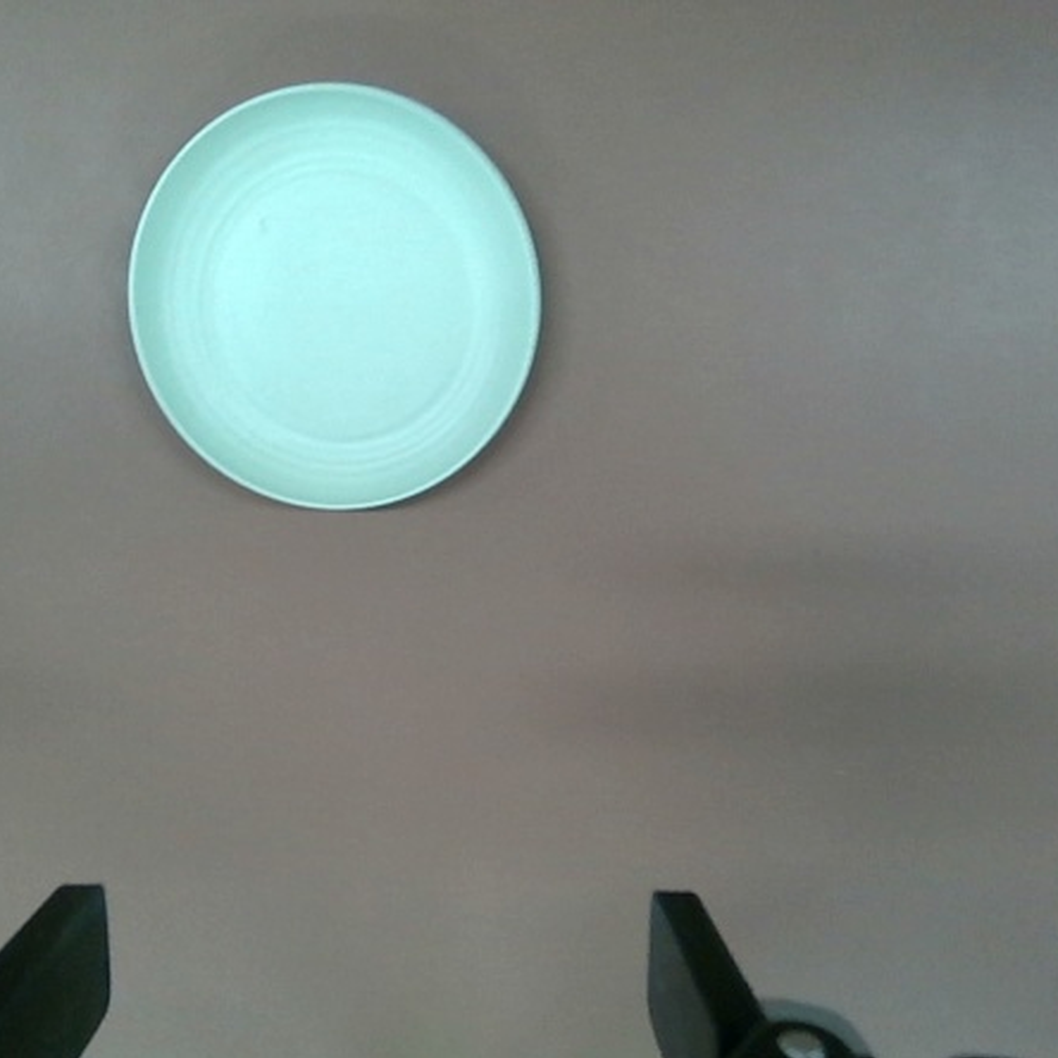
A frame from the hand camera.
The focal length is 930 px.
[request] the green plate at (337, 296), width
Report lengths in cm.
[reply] 22.9
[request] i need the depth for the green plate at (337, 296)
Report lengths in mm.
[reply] 526
